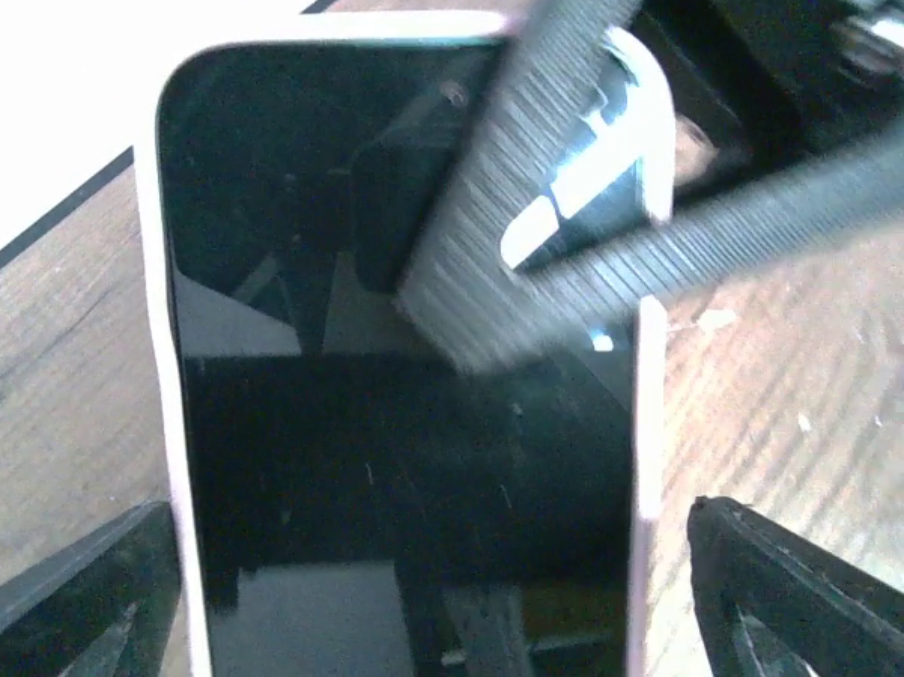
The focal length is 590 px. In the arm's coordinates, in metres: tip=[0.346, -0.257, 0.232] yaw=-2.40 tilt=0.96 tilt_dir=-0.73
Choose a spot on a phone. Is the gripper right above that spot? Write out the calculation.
Phone: pixel (390, 515)
Spot straight below the gripper: (432, 535)
Gap right in the image ≈ -0.005 m
Gap up in the image ≈ 0.002 m
Image right, in the arm's axes = (cos(yaw), sin(yaw)) = (cos(-2.40), sin(-2.40)) = (-0.737, -0.675)
Image up, in the arm's axes = (-sin(yaw), cos(yaw)) = (0.675, -0.737)
Move = gap right × image right + gap up × image up = -0.005 × (-0.737, -0.675) + 0.002 × (0.675, -0.737) = (0.005, 0.002) m
Goal = tip + move = (0.346, -0.257) + (0.005, 0.002) = (0.351, -0.255) m
Length of the move = √(0.005² + 0.002²) = 0.005 m
Lined up (within 0.02 m)? 0.005 < 0.02, so yes
